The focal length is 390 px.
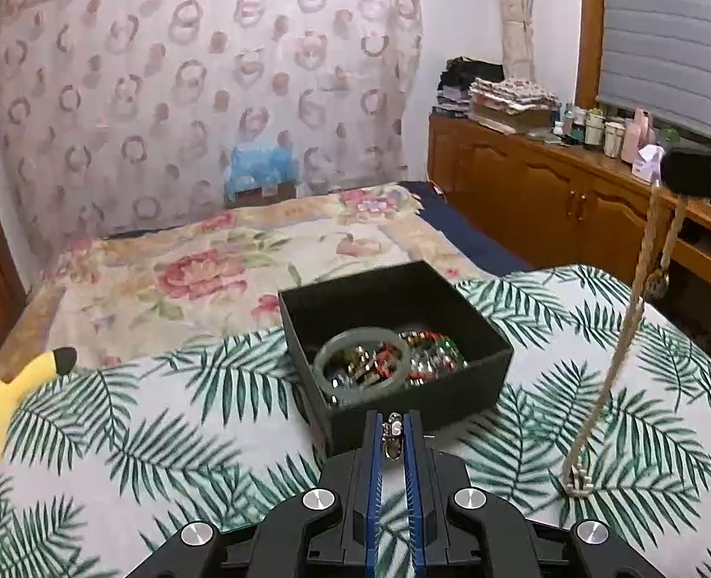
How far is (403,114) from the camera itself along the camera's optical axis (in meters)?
2.093

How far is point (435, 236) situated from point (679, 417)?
39.04 inches

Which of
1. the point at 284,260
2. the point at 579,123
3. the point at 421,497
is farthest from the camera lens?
the point at 579,123

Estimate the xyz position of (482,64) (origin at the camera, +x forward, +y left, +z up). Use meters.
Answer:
(1.814, -0.651, 1.239)

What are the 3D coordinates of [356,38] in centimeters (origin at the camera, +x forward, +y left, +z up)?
(177.4, 2.7, 132.8)

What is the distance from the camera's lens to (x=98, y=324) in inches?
33.15

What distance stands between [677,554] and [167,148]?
7.123 ft

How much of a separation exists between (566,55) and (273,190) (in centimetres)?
165.0

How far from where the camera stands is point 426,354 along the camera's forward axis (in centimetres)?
29.0

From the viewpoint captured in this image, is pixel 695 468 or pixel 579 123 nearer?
pixel 695 468

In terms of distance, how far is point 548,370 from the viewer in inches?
11.66

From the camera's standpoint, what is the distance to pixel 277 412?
10.74 inches

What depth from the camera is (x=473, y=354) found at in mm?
283

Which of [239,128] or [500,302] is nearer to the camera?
[500,302]

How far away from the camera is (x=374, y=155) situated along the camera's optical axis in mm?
2116

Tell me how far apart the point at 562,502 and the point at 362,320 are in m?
0.213

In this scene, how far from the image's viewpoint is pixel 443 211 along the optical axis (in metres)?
1.367

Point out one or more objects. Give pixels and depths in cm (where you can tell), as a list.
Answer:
- pearl necklace (618, 350)
- green bangle (330, 353)
- palm-leaf tablecloth (151, 465): 23.0 cm
- floral cover (215, 273): 103.7 cm
- open black box (484, 366): 23.2 cm
- small silver trinket (392, 441)
